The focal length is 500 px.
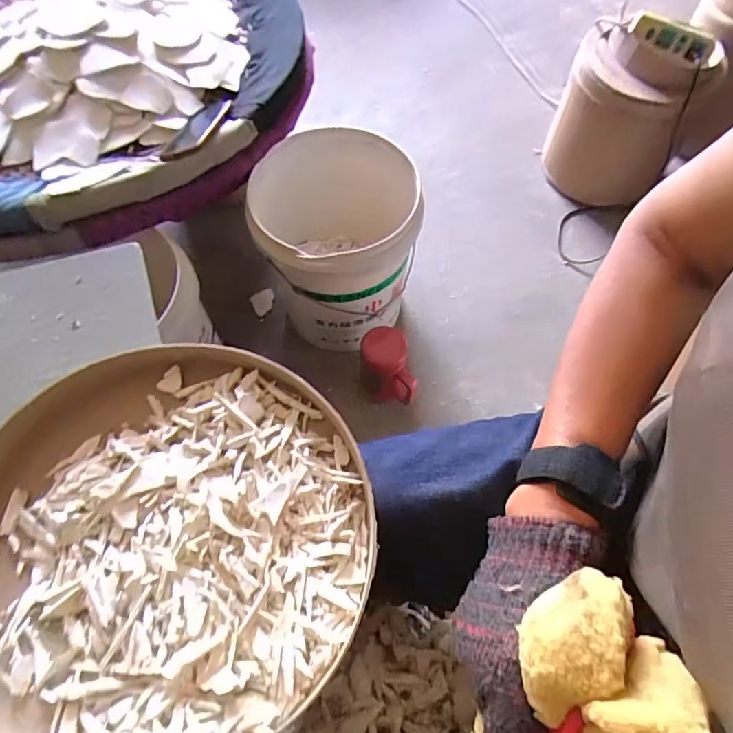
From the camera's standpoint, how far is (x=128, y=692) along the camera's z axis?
13.14 inches

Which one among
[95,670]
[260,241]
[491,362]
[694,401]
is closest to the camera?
[694,401]

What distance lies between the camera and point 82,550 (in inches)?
14.71

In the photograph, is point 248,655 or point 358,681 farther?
point 358,681

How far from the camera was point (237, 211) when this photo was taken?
1145 mm

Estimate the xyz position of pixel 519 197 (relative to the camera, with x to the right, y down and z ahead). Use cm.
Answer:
(35.0, -38.8, 113.9)

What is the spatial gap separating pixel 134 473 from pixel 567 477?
1.046 feet

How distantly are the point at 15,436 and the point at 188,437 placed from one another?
13.1cm

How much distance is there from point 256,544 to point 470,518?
170 mm

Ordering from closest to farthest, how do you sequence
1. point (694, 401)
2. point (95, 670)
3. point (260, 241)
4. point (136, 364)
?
point (694, 401), point (95, 670), point (136, 364), point (260, 241)

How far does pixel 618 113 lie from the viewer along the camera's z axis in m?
0.96

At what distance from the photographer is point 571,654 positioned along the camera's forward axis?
0.22 metres

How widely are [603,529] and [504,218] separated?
3.155 ft

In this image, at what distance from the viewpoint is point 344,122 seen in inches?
54.47

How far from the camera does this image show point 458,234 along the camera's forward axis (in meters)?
1.12

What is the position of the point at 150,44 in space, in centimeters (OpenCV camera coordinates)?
(-36.7, -54.8, 84.7)

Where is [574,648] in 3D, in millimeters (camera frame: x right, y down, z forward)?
(91, 124, 219)

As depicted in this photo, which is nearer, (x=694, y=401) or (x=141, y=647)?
(x=694, y=401)

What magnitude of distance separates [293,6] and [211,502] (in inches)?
38.54

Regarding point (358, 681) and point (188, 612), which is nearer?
point (188, 612)

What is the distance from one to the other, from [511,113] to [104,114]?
0.87 meters

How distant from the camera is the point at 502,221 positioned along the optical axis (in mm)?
1119

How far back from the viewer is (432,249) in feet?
3.61
